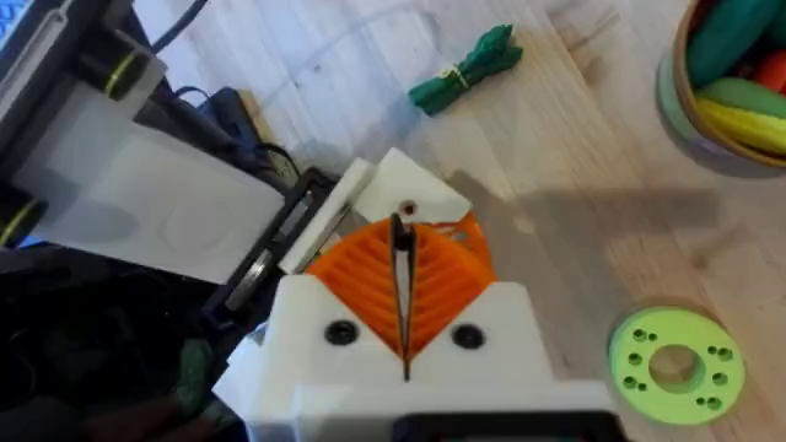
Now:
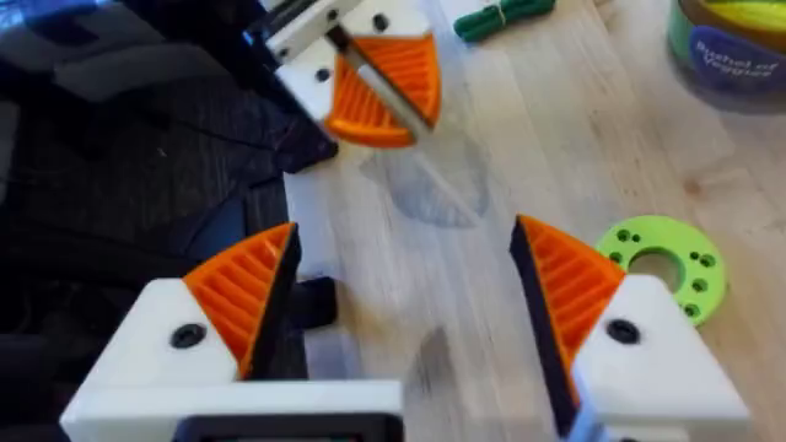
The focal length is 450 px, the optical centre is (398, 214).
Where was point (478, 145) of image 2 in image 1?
hidden
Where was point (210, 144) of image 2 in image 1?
hidden
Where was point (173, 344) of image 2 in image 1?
on the gripper
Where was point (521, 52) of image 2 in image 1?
[492, 117]
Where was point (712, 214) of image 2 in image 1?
[723, 292]
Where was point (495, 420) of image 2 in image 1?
out of view
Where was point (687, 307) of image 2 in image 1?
[708, 401]
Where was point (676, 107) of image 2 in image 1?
[675, 174]
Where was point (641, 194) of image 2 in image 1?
[649, 277]
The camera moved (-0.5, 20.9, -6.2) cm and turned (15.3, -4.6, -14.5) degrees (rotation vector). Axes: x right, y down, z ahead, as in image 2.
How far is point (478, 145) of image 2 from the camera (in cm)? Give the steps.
Same point in image 1: hidden, so can't triangulate
Depth by eye: about 43.6 cm
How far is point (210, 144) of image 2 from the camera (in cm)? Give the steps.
Same point in image 1: hidden, so can't triangulate
Depth by eye: about 170.4 cm
